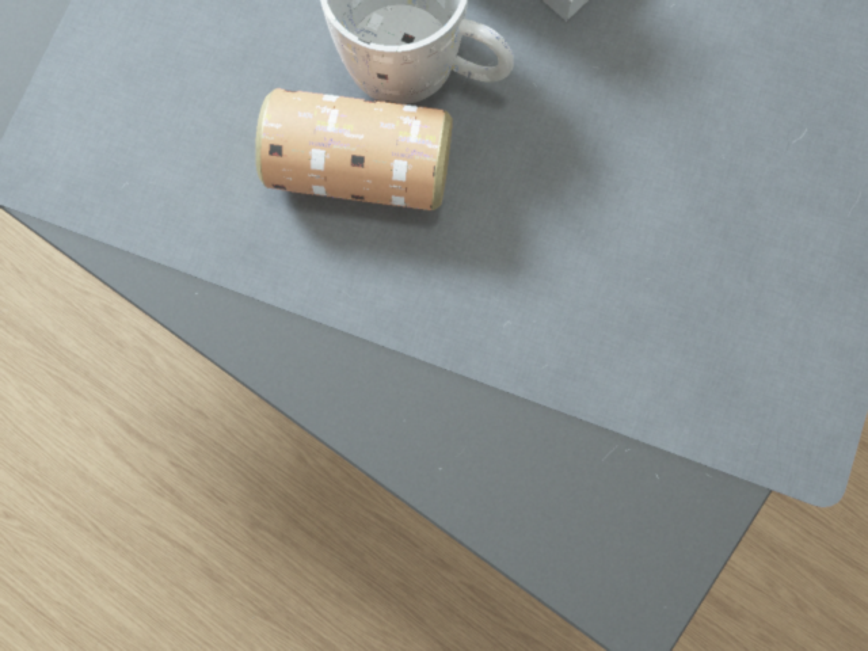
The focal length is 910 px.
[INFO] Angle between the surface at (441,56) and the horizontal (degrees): 86
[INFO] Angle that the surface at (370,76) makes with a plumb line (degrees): 5
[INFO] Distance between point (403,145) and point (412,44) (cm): 6
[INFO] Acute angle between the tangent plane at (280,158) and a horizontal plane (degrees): 42
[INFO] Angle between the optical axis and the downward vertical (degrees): 12
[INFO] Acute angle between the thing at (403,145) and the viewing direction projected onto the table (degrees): 80
